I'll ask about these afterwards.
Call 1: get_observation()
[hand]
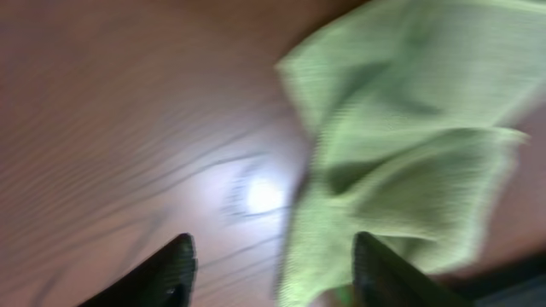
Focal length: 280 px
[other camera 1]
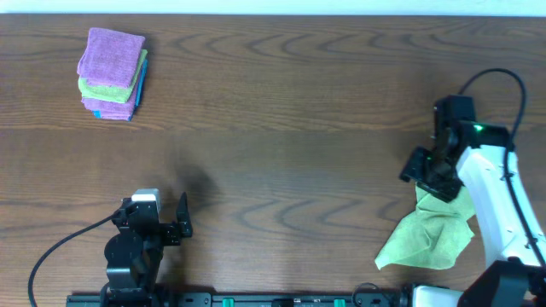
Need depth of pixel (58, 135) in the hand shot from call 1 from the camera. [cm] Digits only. 18.3
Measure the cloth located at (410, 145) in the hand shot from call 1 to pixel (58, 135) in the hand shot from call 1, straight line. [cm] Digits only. 24.0
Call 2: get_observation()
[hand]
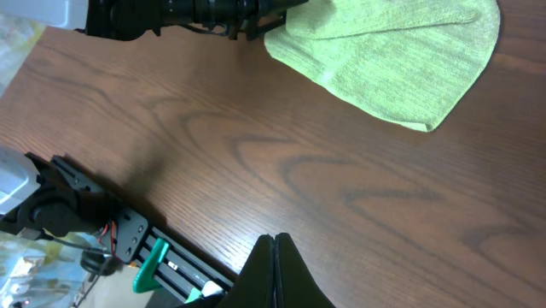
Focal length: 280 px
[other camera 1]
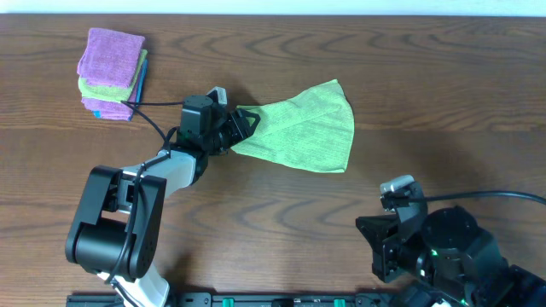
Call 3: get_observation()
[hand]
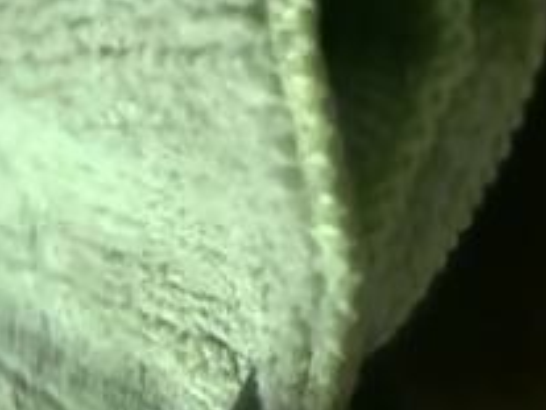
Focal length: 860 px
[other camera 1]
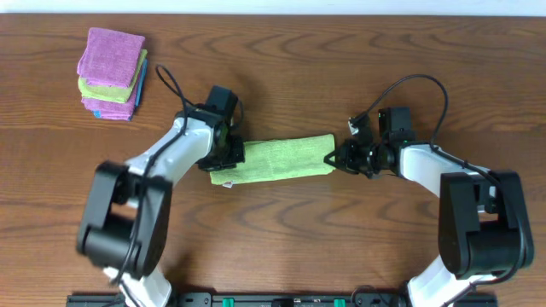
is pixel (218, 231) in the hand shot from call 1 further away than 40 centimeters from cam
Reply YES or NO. NO
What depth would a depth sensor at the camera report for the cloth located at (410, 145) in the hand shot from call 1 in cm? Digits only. 19.6
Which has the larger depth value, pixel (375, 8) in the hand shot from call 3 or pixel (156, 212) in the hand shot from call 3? pixel (156, 212) in the hand shot from call 3
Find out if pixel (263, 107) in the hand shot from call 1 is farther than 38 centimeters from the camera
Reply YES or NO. NO
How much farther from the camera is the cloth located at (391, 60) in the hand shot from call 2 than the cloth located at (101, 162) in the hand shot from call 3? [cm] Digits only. 25.6
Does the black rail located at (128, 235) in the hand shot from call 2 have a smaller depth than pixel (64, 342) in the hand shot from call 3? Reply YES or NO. NO
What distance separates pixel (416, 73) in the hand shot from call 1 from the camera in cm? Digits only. 17.5
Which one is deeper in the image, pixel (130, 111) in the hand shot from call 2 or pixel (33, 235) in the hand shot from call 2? pixel (130, 111) in the hand shot from call 2
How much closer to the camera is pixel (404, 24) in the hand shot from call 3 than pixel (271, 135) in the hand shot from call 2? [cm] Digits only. 33.3
